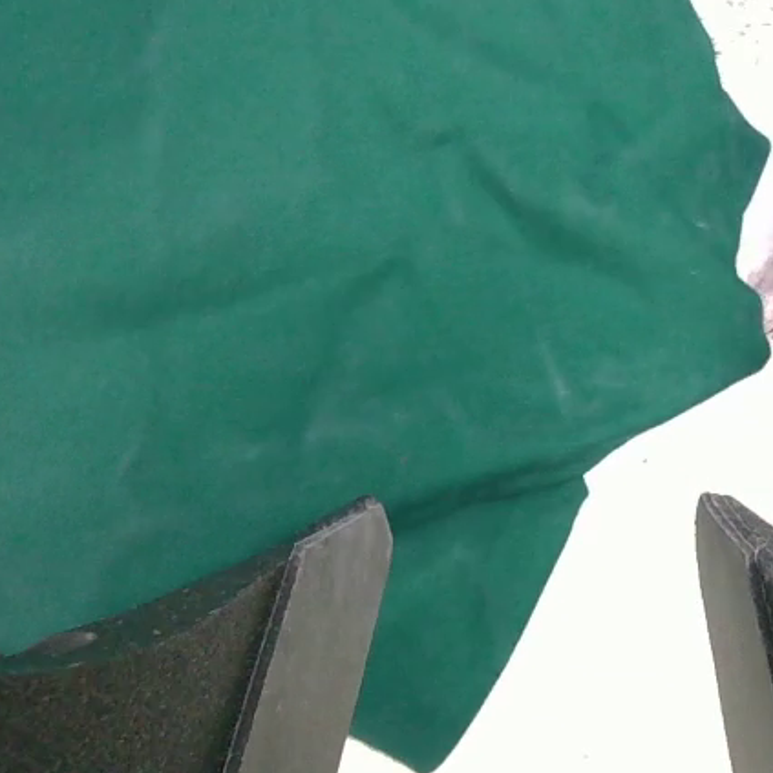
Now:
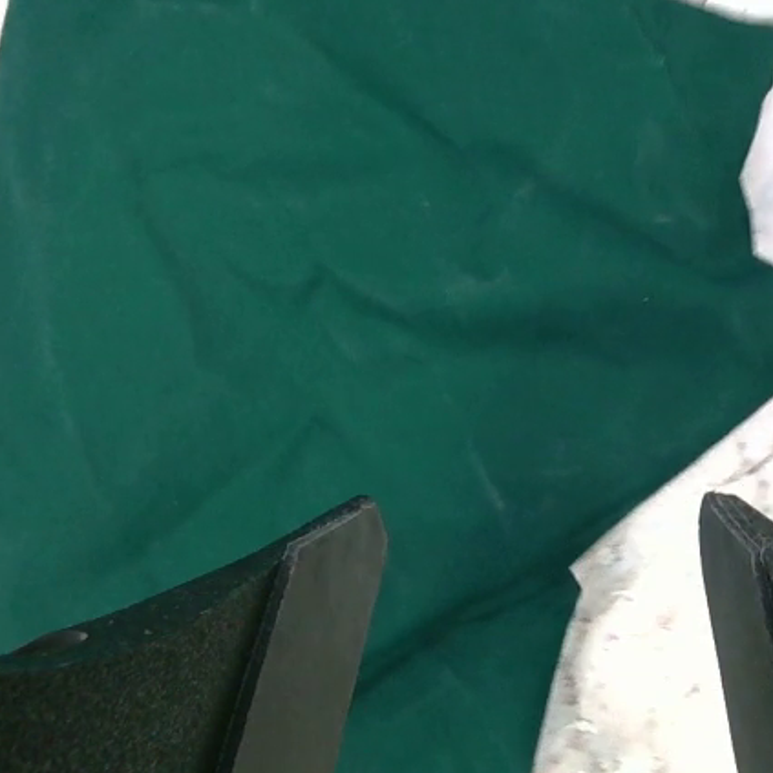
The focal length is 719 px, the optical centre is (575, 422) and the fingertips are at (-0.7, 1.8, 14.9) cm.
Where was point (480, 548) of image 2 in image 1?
[541, 425]
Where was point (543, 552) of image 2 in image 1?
[584, 446]
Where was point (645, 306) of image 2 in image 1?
[691, 278]
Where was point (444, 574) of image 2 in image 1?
[500, 441]
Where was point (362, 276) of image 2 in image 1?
[491, 154]
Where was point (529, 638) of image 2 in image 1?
[549, 522]
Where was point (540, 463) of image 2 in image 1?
[595, 369]
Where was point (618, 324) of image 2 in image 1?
[673, 283]
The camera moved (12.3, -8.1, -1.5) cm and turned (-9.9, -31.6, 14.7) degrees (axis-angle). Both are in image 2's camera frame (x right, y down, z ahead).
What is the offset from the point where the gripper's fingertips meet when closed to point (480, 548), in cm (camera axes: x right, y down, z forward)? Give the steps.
In image 1: (541, 425)
Lens distortion: small
With the camera's turn undone = (541, 425) rotated by (9.9, 31.6, -14.7) degrees = (955, 242)
Parallax in x = 955 - 480 = 475 px
Pixels from centre = 955 - 575 = 380 px
Depth = (focal length * move right - pixels from centre * move ahead) / parallax = (719 * 12.3 - 380 * (-1.5)) / 475 = (8843.7 - (-570)) / 475 = 9413.7 / 475 = 19.8 cm
Right of the camera = (x - centre x) * depth / focal length = (480 - 575) * 19.8 / 719 = -2.6 cm
Down from the camera = (y - centre y) * depth / focal length = (548 - 422) * 19.8 / 719 = 3.5 cm
From the fingertips = (right, down, depth) - fingertips = (-2.6, 3.5, 19.8) - (-0.7, 1.8, 14.9) = (-1.9, 1.7, 4.9) cm
Is that point where the fingertips would close? no
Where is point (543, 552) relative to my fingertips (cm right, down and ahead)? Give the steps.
In image 1: (584, 446)
Lens distortion: small
With the camera's turn undone = (584, 446) rotated by (9.9, 31.6, -14.7) degrees = (1018, 249)
Parallax in x = 1018 - 543 = 475 px
Pixels from centre = 1018 - 575 = 443 px
Depth = (focal length * move right - pixels from centre * move ahead) / parallax = (719 * 12.3 - 443 * (-1.5)) / 475 = (8843.7 - (-664.5)) / 475 = 9508.2 / 475 = 20.0 cm
Right of the camera = (x - centre x) * depth / focal length = (543 - 575) * 20.0 / 719 = -0.9 cm
Down from the camera = (y - centre y) * depth / focal length = (552 - 422) * 20.0 / 719 = 3.6 cm
From the fingertips = (right, down, depth) - fingertips = (-0.9, 3.6, 20.0) - (-0.7, 1.8, 14.9) = (-0.2, 1.8, 5.1) cm
Is that point where the fingertips would close? no
